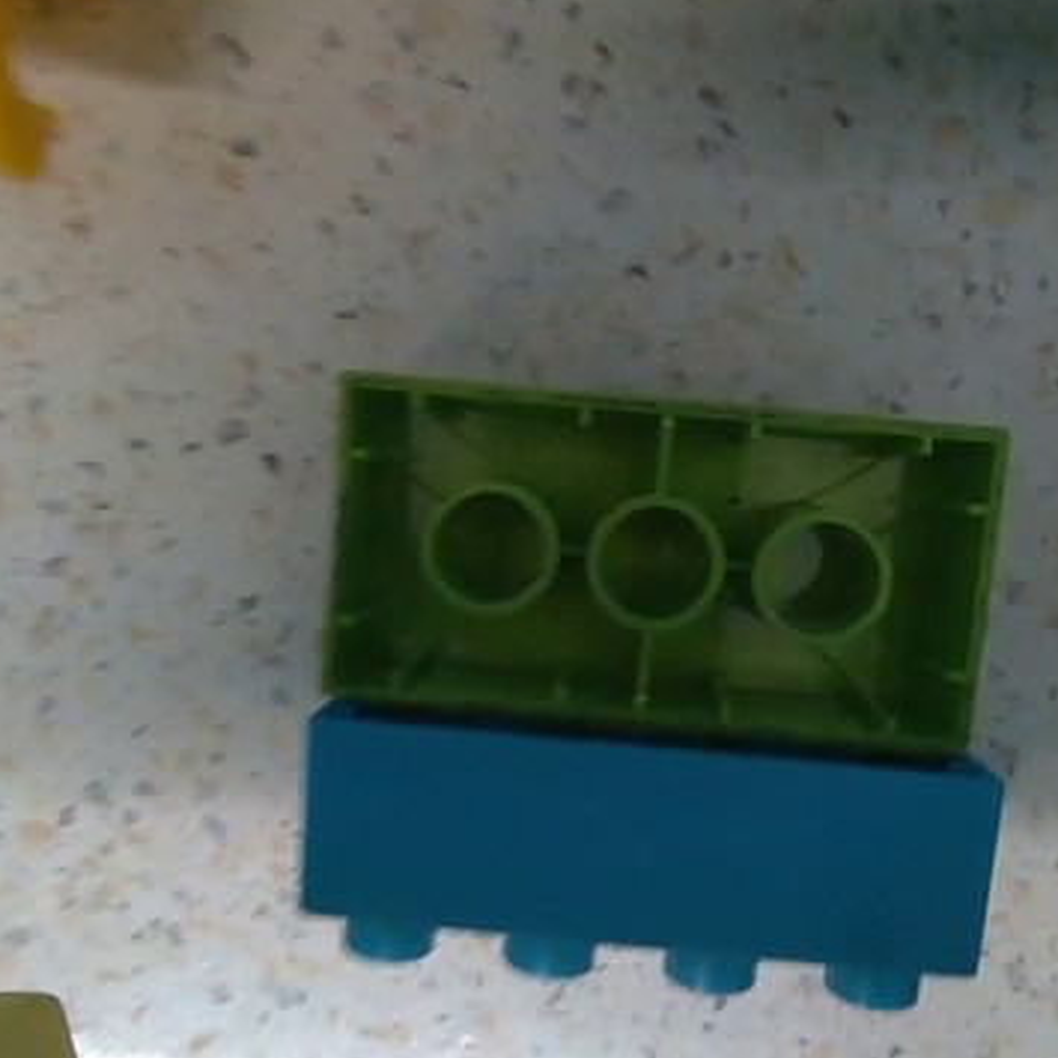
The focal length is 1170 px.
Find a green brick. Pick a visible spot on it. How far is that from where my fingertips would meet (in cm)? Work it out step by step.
Where the fingertips would meet: pixel (582, 1050), depth ~ 9.3 cm
Green brick: pixel (591, 561), depth ~ 11.4 cm
Ahead = object depth - fingertip depth = 11.4 - 9.3 = 2.1 cm
Right of the fingertips ~ 0.1 cm
Down from the fingertips ~ -4.0 cm
Straight-line distance = sqrt(ahead**2 + right**2 + down**2) = sqrt(2.1**2 + 0.1**2 + (-4.0)**2) = 4.5 cm
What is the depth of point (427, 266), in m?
0.132
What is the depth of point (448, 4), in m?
0.128
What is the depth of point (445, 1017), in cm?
14.2
